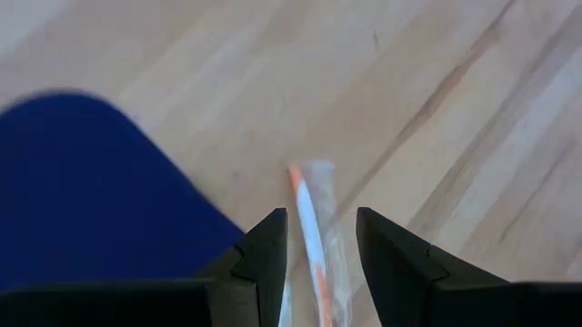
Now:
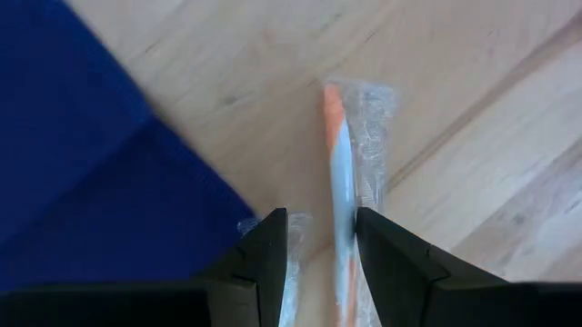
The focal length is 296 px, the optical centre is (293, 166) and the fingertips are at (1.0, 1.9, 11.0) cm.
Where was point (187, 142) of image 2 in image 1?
[211, 200]
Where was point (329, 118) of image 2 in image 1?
[293, 179]
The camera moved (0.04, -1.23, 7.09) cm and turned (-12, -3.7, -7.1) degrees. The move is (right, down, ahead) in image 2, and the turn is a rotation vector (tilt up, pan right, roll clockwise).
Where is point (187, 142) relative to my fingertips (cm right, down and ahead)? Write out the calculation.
Same point in image 1: (211, 200)
Lens distortion: small
With the camera's turn undone = (211, 200) rotated by (12, 3.7, 7.1) degrees = (231, 129)
Shift in x = 231 - 187 = 44 px
Pixels from centre = 231 - 293 = -62 px
Depth = (focal length * move right - pixels from centre * move ahead) / shift = (296 * 0.04 - (-62) * 7.09) / 44 = (11.84 - (-439.58)) / 44 = 451.42 / 44 = 10.3 cm
Right of the camera = (x - centre x) * depth / focal length = (187 - 293) * 10.3 / 296 = -3.7 cm
Down from the camera = (y - centre y) * depth / focal length = (142 - 166) * 10.3 / 296 = -0.8 cm
From the fingertips = (right, down, depth) - fingertips = (-3.7, -0.8, 10.3) - (1.0, 1.9, 11.0) = (-4.7, -2.7, -0.7) cm
Between the fingers? no
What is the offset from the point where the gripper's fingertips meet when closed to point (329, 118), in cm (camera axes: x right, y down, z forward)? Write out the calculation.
Same point in image 1: (293, 179)
Lens distortion: small
With the camera's turn undone = (293, 179) rotated by (12, 3.7, 7.1) degrees = (315, 118)
Shift in x = 315 - 329 = -14 px
Pixels from centre = 315 - 293 = 22 px
Depth = (focal length * move right - pixels from centre * move ahead) / shift = (296 * 0.04 - 22 * 7.09) / (-14) = (11.84 - 155.98) / (-14) = -144.14 / (-14) = 10.3 cm
Right of the camera = (x - centre x) * depth / focal length = (329 - 293) * 10.3 / 296 = 1.3 cm
Down from the camera = (y - centre y) * depth / focal length = (118 - 166) * 10.3 / 296 = -1.7 cm
From the fingertips = (right, down, depth) - fingertips = (1.3, -1.7, 10.3) - (1.0, 1.9, 11.0) = (0.3, -3.6, -0.7) cm
Between the fingers? no
